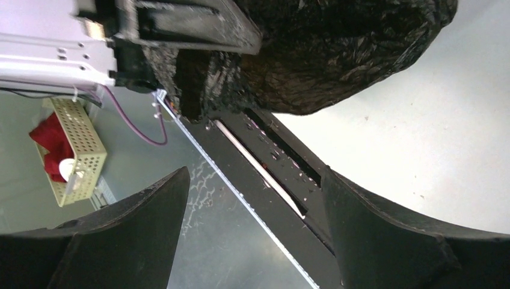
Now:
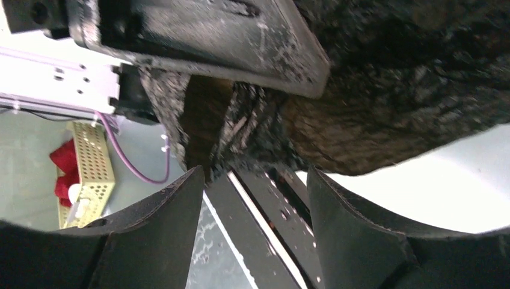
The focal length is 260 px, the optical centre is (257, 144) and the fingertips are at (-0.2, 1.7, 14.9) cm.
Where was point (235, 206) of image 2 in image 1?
[232, 156]
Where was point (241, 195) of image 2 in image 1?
[236, 146]
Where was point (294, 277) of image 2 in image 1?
[286, 201]
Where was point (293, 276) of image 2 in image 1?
[285, 201]
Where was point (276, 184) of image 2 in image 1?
[266, 133]
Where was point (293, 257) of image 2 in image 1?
[284, 187]
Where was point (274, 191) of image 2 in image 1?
[264, 139]
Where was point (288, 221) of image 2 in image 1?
[278, 160]
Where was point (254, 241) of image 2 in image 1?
[251, 180]
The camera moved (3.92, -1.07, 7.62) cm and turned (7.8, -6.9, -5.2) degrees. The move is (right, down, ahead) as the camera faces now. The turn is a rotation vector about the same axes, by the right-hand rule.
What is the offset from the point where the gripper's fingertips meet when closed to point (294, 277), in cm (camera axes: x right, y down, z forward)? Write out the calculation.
Same point in image 1: (286, 201)
Lens distortion: small
With the camera's turn undone = (286, 201) rotated by (-7.8, 6.9, 5.2) degrees = (313, 245)
Parallax in y = 245 - 277 = -32 px
Pixels from centre = 245 - 144 = 101 px
Depth = (focal length × move down - pixels from centre × move ahead) / parallax = (260 × (-1.07) - 101 × 7.62) / (-32) = (-278.2 - 769.62) / (-32) = -1047.82 / (-32) = 32.7 cm
Right of the camera ≈ 4.8 cm
Down from the camera ≈ 16.8 cm
From the fingertips = (right, down, depth) - fingertips = (4.8, 16.8, 32.7) - (-0.2, 1.7, 14.9) = (5.0, 15.1, 17.8) cm
Is that point where the fingertips would close? no
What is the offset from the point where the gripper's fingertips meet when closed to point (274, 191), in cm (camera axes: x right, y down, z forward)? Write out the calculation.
Same point in image 1: (264, 139)
Lens distortion: small
With the camera's turn undone = (264, 139) rotated by (-7.8, 6.9, 5.2) degrees = (295, 177)
Parallax in x = 295 - 274 = 21 px
Pixels from centre = 295 - 257 = 38 px
Depth = (focal length × move right - pixels from centre × move ahead) / parallax = (260 × 3.92 - 38 × 7.62) / 21 = (1019.2 - 289.56) / 21 = 729.64 / 21 = 34.7 cm
Right of the camera = (x - centre x) × depth / focal length = (274 - 257) × 34.7 / 260 = 2.3 cm
Down from the camera = (y - centre y) × depth / focal length = (191 - 144) × 34.7 / 260 = 6.3 cm
From the fingertips = (right, down, depth) - fingertips = (2.3, 6.3, 34.7) - (-0.2, 1.7, 14.9) = (2.5, 4.6, 19.8) cm
Is that point where the fingertips would close? no
